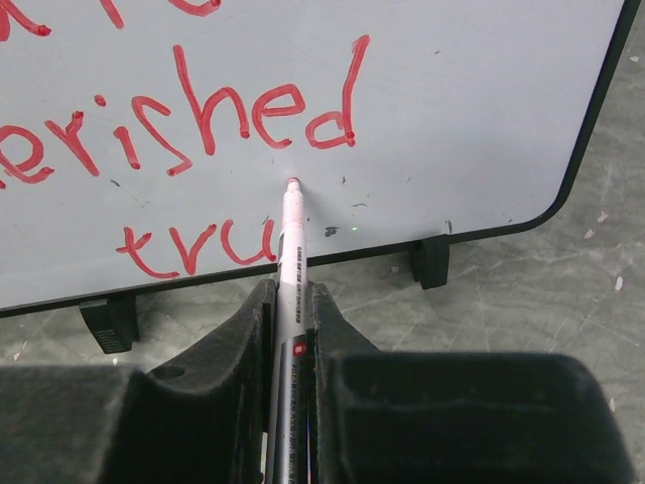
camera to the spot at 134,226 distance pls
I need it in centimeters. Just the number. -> 17.3
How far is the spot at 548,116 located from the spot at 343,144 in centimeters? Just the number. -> 8.2
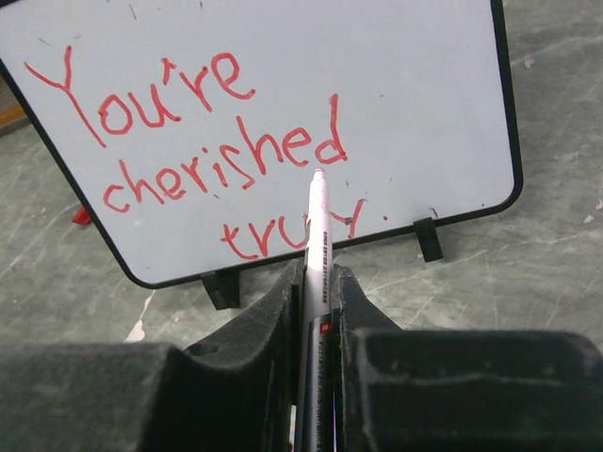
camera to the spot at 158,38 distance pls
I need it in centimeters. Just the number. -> 24.7
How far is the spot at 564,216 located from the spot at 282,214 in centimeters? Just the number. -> 19.9
